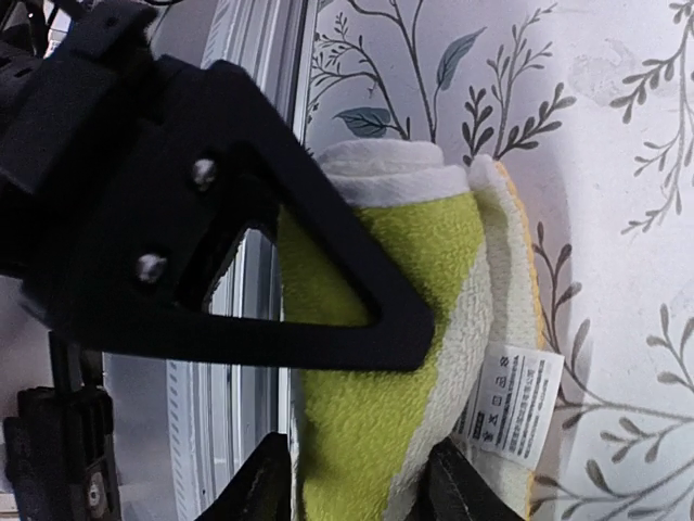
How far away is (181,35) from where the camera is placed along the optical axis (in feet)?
1.315

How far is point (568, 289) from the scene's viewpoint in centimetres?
8.6

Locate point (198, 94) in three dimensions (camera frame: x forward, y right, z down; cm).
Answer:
(6.3, -2.9, -3.1)

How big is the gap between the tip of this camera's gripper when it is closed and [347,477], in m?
0.011

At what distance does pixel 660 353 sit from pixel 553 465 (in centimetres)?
4.2

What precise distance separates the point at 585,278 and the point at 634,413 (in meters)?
0.038

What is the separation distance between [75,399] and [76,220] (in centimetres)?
5.8

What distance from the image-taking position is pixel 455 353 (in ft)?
0.289

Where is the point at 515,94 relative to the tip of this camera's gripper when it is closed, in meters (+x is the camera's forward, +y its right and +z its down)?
(0.006, 0.051, -0.103)

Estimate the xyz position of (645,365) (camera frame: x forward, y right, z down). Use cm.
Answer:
(6.8, 7.3, 2.7)

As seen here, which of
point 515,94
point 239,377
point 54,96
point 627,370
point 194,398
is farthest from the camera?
point 194,398

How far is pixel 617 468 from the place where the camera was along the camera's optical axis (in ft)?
0.222

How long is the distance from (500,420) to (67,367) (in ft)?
0.405

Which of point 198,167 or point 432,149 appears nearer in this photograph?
point 198,167

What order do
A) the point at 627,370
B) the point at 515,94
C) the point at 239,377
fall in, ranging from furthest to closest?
the point at 239,377
the point at 515,94
the point at 627,370

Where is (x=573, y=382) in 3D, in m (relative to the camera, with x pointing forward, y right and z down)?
(0.081, 0.059, 0.033)

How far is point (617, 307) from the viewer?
0.076 meters

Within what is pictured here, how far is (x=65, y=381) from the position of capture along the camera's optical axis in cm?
7.9

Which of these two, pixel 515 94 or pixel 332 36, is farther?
pixel 332 36

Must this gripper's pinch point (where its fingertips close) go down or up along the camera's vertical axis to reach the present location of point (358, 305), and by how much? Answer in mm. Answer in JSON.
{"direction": "up", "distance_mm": 41}

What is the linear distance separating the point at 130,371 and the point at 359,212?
42.7 centimetres

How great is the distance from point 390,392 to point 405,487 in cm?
2.8

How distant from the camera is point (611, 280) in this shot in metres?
0.078

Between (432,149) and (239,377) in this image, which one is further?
(239,377)

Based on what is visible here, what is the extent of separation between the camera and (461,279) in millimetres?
88

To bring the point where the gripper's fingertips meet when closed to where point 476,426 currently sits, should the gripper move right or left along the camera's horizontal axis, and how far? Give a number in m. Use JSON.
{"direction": "right", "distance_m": 0.036}

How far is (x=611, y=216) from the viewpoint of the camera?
0.079 meters
